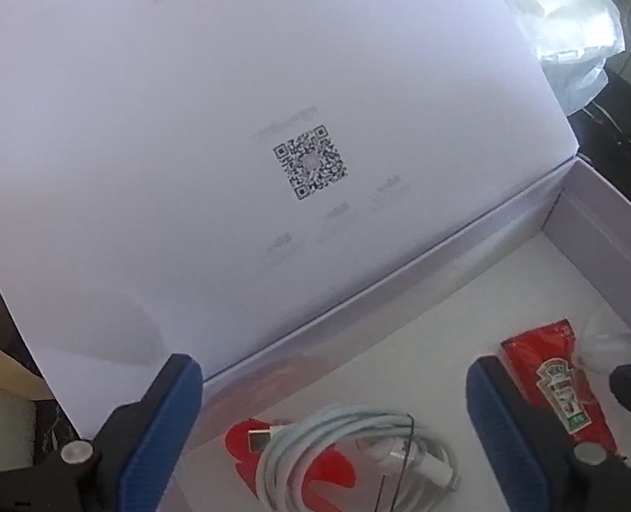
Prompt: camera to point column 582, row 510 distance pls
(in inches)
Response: 2.3 inches

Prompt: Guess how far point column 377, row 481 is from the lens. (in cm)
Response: 14.9 centimeters

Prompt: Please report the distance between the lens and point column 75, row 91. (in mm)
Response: 128 millimeters

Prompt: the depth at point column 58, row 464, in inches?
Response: 2.7 inches

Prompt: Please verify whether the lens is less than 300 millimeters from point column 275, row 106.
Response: yes

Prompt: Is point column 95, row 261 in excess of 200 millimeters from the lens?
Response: no

